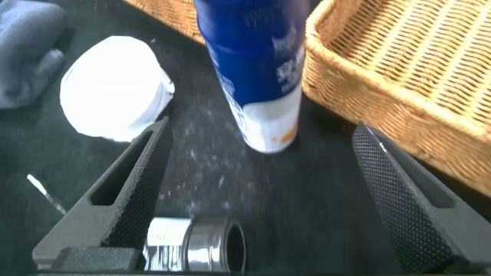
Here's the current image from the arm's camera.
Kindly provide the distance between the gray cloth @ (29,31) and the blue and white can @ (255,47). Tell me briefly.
My estimate is 31.5 centimetres.

